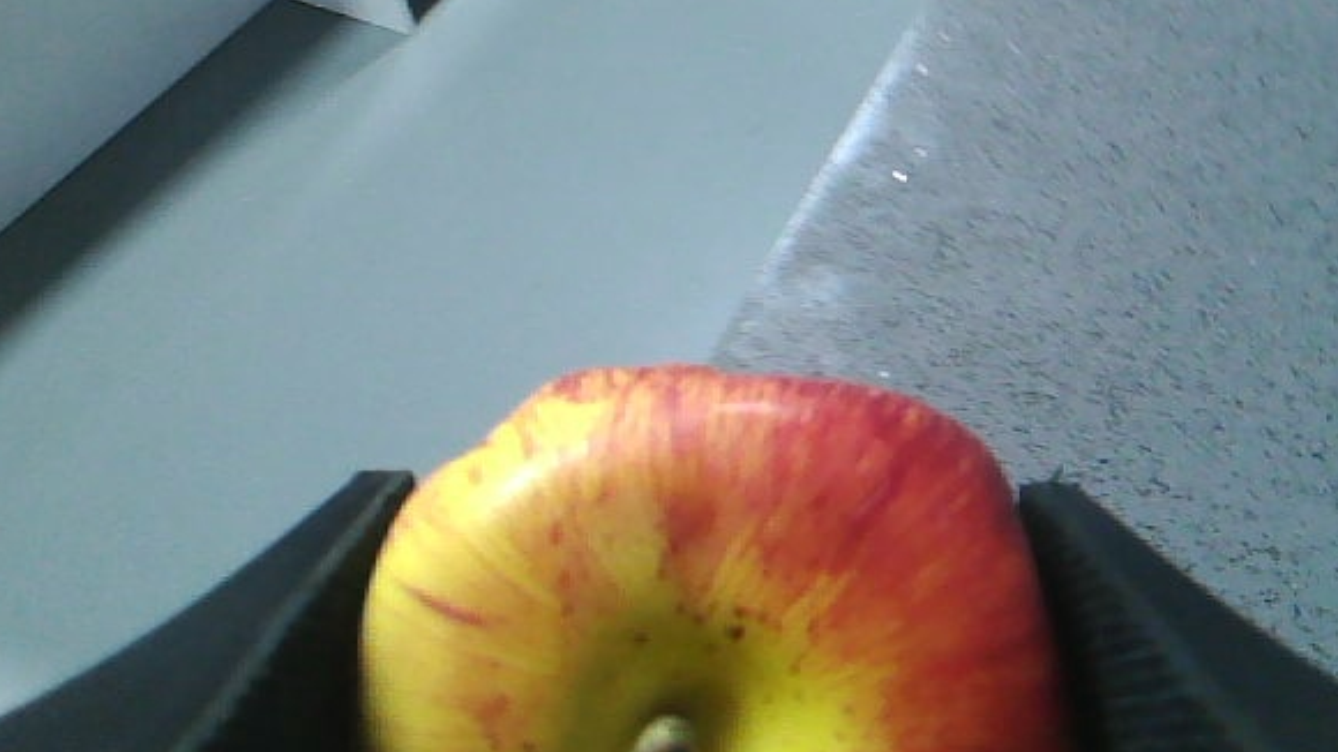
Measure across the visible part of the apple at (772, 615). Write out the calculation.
Real size ≈ 5.8 cm
Opposite edges: (365, 615), (1046, 615)
Size in the image = 1046 − 365 = 681 px
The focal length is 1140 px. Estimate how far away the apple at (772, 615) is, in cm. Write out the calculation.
Depth = focal length × real size / size in the image = 1140 × 5.8 / 681 = 9.7 cm
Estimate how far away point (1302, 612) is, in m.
0.433
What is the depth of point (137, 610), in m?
1.388
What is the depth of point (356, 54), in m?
2.036
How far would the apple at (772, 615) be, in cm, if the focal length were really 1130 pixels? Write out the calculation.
Depth = focal length × real size / size in the image = 1130 × 5.8 / 681 = 9.6 cm
